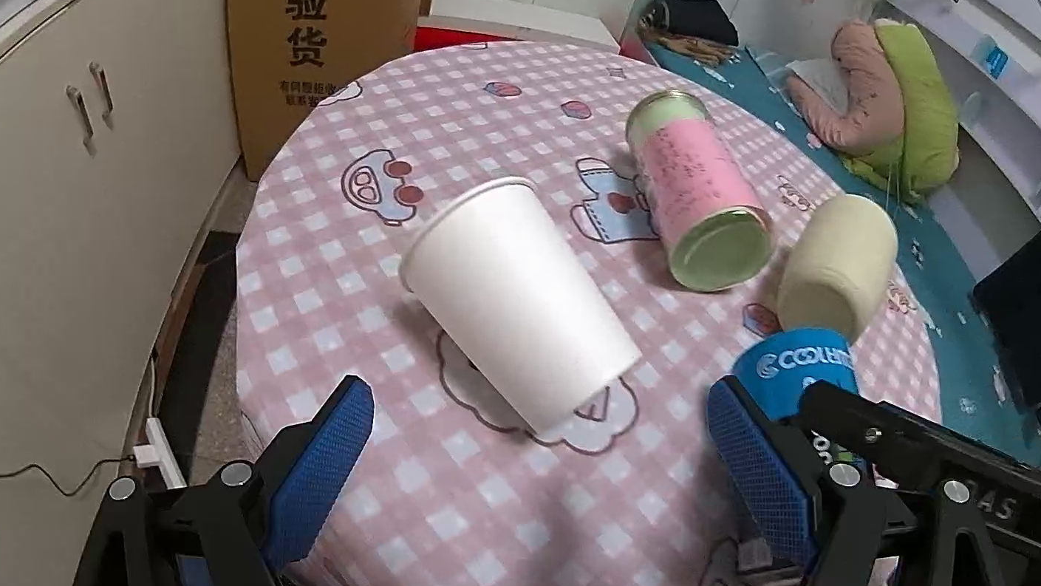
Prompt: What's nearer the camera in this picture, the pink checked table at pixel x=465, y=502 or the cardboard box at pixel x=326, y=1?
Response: the pink checked table

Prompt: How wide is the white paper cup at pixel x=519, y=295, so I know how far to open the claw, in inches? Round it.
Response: 2 inches

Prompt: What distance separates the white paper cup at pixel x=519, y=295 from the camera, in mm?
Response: 159 millimetres

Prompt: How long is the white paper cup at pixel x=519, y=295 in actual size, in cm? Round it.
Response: 9 centimetres

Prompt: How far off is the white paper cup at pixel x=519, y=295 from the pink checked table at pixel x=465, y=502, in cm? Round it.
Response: 8 centimetres

